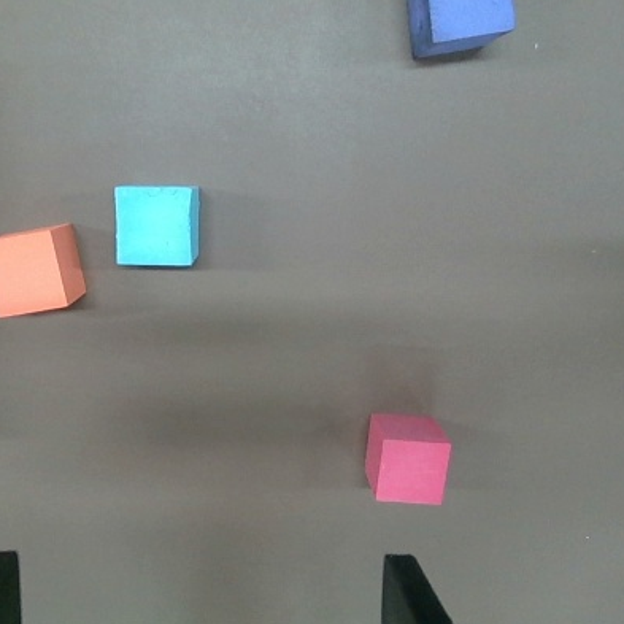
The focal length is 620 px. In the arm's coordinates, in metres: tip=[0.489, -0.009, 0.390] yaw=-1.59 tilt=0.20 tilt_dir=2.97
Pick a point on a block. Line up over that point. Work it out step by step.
Block: at (32, 265)
Going straight down, the gripper lands at: (244, 278)
Gap right in the picture ≈ -0.165 m
Gap up in the picture ≈ 0.025 m
Picture right, in the arm's axes = (cos(yaw), sin(yaw)) = (cos(-1.59), sin(-1.59)) = (-0.019, -1.000)
Picture up, in the arm's axes = (-sin(yaw), cos(yaw)) = (1.000, -0.019)
Move = gap right * picture right + gap up * picture up = -0.165 * (-0.019, -1.000) + 0.025 * (1.000, -0.019) = (0.028, 0.165) m
Target = tip + move = (0.489, -0.009) + (0.028, 0.165) = (0.517, 0.156) m
Length of the move = sqrt(0.028^2 + 0.165^2) = 0.167 m
Lined up before moving (within 0.02 m)? 0.167 >= 0.02, so no
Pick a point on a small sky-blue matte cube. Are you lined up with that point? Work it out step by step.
Small sky-blue matte cube: at (154, 216)
Going straight down, the gripper lands at: (244, 278)
Gap right in the picture ≈ -0.066 m
Gap up in the picture ≈ 0.062 m
Picture right, in the arm's axes = (cos(yaw), sin(yaw)) = (cos(-1.59), sin(-1.59)) = (-0.019, -1.000)
Picture up, in the arm's axes = (-sin(yaw), cos(yaw)) = (1.000, -0.019)
Move = gap right * picture right + gap up * picture up = -0.066 * (-0.019, -1.000) + 0.062 * (1.000, -0.019) = (0.063, 0.065) m
Target = tip + move = (0.489, -0.009) + (0.063, 0.065) = (0.552, 0.056) m
Length of the move = sqrt(0.063^2 + 0.065^2) = 0.091 m
Lined up (within 0.02 m)? 0.091 >= 0.02, so no
